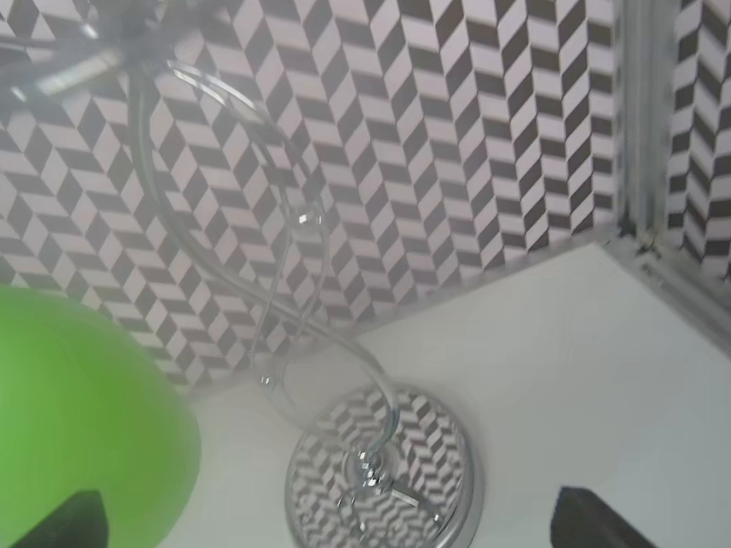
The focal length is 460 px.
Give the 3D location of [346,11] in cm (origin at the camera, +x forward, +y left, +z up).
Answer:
(33.2, 1.5, 18.5)

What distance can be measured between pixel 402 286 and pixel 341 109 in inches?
7.45

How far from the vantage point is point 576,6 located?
0.38 m

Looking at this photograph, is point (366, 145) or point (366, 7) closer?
point (366, 7)

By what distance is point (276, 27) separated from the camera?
1.061 ft

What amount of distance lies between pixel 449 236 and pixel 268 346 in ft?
0.69

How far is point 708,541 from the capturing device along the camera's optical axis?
298 millimetres

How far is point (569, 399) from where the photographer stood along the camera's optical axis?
14.81 inches

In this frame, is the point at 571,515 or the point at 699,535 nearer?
the point at 571,515

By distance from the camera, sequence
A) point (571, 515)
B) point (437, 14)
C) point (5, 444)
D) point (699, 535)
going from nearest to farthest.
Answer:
1. point (571, 515)
2. point (5, 444)
3. point (699, 535)
4. point (437, 14)

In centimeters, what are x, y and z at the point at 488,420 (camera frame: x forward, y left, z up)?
(37.5, -8.7, -10.1)

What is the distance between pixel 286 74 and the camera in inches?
13.56

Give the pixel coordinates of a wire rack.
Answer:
[386, 517]

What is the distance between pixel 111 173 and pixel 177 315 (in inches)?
5.90

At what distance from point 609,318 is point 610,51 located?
208 millimetres

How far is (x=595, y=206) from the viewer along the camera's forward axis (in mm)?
501

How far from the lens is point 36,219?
1.115 feet

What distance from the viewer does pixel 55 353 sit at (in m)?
0.13
